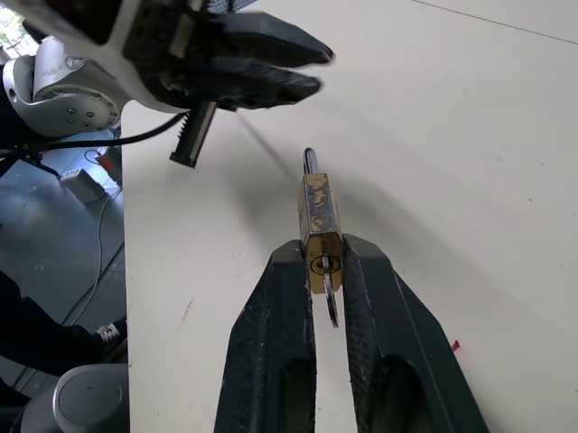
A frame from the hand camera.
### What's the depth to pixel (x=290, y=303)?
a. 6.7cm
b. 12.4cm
a

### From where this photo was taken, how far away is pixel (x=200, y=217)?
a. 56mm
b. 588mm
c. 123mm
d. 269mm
d

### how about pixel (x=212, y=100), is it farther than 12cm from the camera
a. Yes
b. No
a

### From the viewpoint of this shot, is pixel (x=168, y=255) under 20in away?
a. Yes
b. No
a

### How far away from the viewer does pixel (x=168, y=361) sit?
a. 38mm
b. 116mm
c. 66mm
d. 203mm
d

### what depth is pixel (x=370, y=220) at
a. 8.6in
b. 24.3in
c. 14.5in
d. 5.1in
a

